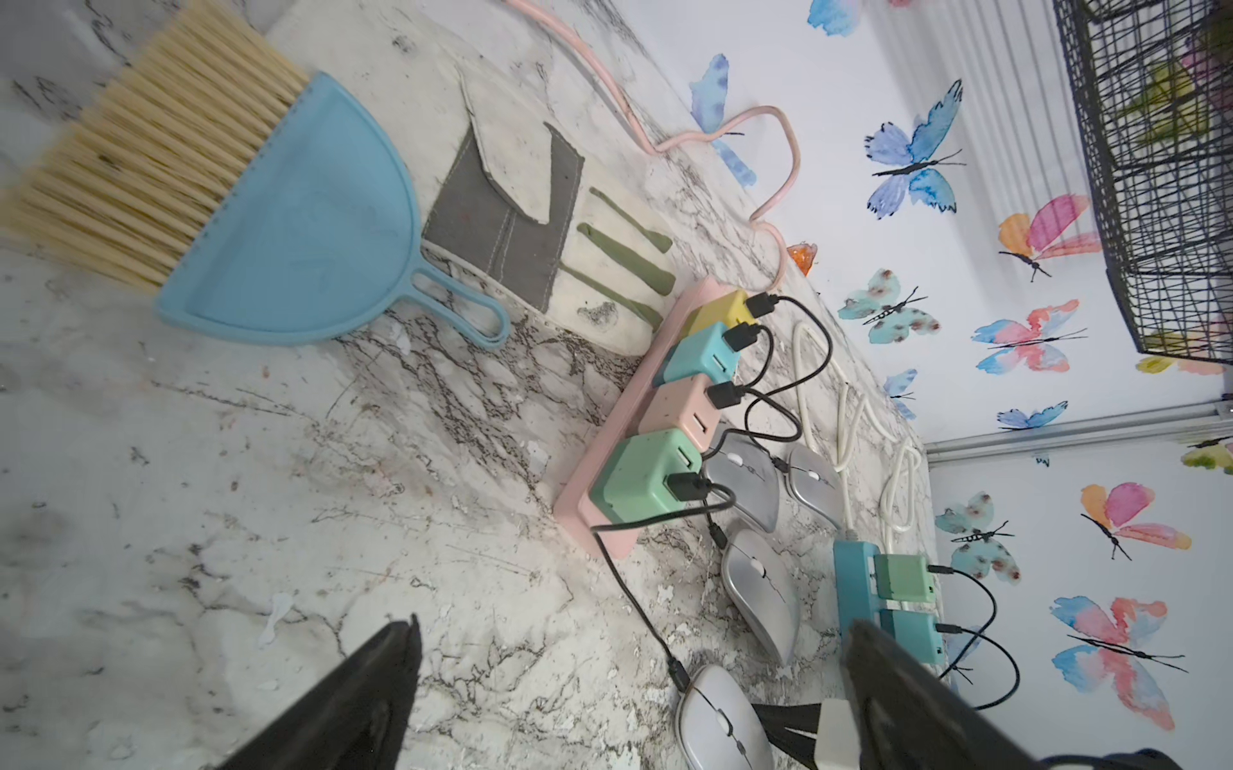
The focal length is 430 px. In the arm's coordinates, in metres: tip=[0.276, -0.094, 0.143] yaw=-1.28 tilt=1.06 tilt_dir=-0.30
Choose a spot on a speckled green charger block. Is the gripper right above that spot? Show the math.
Speckled green charger block: at (644, 479)
Where the gripper would land: (405, 599)
Offset right in the picture ~ 0.073 m
Offset up in the picture ~ 0.047 m
Picture right, in the arm's axes = (cos(yaw), sin(yaw)) = (cos(-1.28), sin(-1.28)) = (0.287, -0.958)
Picture up, in the arm's axes = (-sin(yaw), cos(yaw)) = (0.958, 0.287)
Move = offset right * picture right + offset up * picture up = 0.073 * (0.287, -0.958) + 0.047 * (0.958, 0.287) = (0.066, -0.056) m
Target = tip + move = (0.276, -0.094) + (0.066, -0.056) = (0.342, -0.150) m
Distance to move = sqrt(0.066**2 + (-0.056)**2) = 0.087 m
Lined up (within 0.02 m)? 0.087 >= 0.02, so no
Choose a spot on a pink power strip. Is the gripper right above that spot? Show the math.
Pink power strip: at (603, 439)
Where the gripper would land: (405, 599)
Offset right in the picture ~ 0.094 m
Offset up in the picture ~ 0.077 m
Picture right, in the arm's axes = (cos(yaw), sin(yaw)) = (cos(-1.28), sin(-1.28)) = (0.287, -0.958)
Picture up, in the arm's axes = (-sin(yaw), cos(yaw)) = (0.958, 0.287)
Move = offset right * picture right + offset up * picture up = 0.094 * (0.287, -0.958) + 0.077 * (0.958, 0.287) = (0.101, -0.068) m
Target = tip + move = (0.276, -0.094) + (0.101, -0.068) = (0.377, -0.162) m
Distance to move = sqrt(0.101**2 + (-0.068)**2) = 0.122 m
Lined up (within 0.02 m)? 0.122 >= 0.02, so no
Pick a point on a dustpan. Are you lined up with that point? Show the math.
Dustpan: at (294, 226)
Where the gripper would land: (405, 599)
Offset right in the picture ~ -0.068 m
Offset up in the picture ~ 0.134 m
Picture right, in the arm's axes = (cos(yaw), sin(yaw)) = (cos(-1.28), sin(-1.28)) = (0.287, -0.958)
Picture up, in the arm's axes = (-sin(yaw), cos(yaw)) = (0.958, 0.287)
Move = offset right * picture right + offset up * picture up = -0.068 * (0.287, -0.958) + 0.134 * (0.958, 0.287) = (0.109, 0.104) m
Target = tip + move = (0.276, -0.094) + (0.109, 0.104) = (0.385, 0.010) m
Distance to move = sqrt(0.109**2 + 0.104**2) = 0.151 m
Lined up (within 0.02 m)? 0.151 >= 0.02, so no
